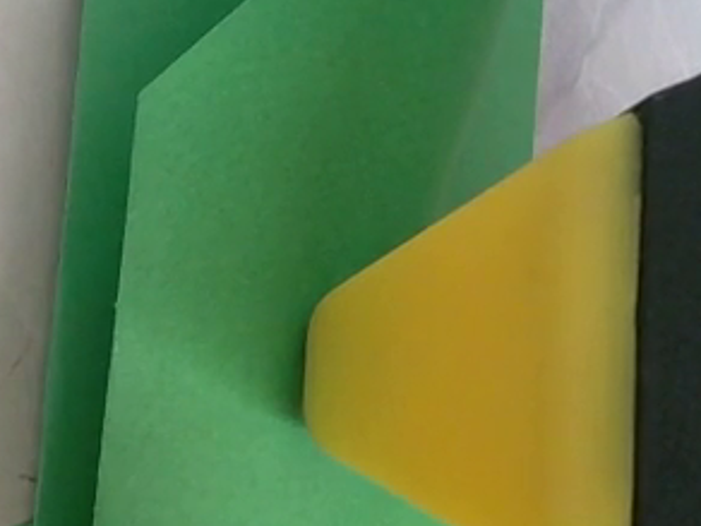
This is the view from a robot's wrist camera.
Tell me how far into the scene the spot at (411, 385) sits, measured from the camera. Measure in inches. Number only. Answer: 3.3
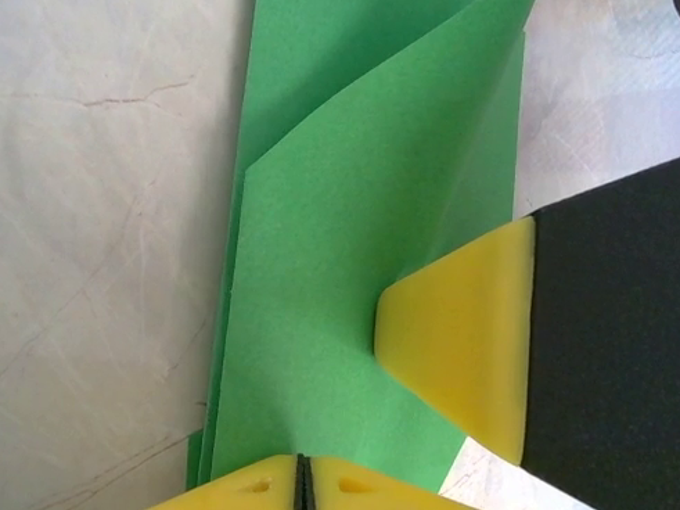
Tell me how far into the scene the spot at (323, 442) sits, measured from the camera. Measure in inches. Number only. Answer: 4.0
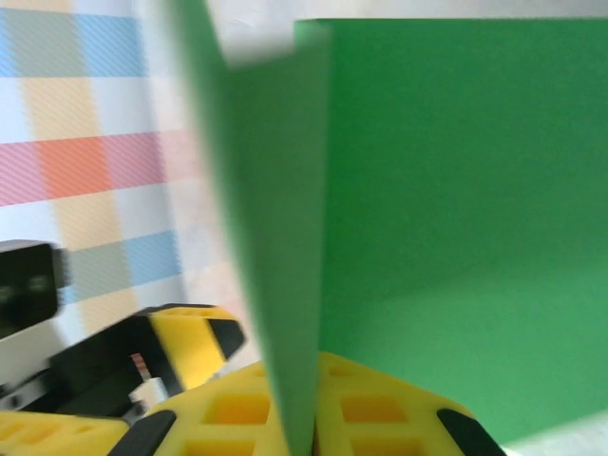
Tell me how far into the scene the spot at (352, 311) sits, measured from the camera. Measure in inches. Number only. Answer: 3.8
